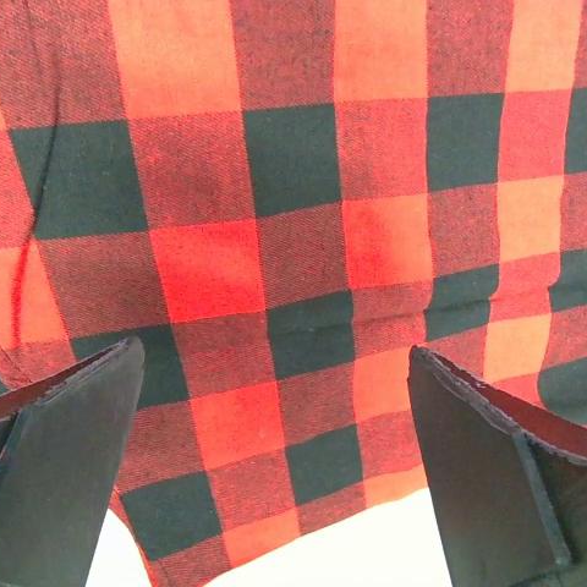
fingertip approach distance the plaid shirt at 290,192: 75 millimeters
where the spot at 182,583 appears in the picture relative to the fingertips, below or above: below
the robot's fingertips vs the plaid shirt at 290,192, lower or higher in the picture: lower
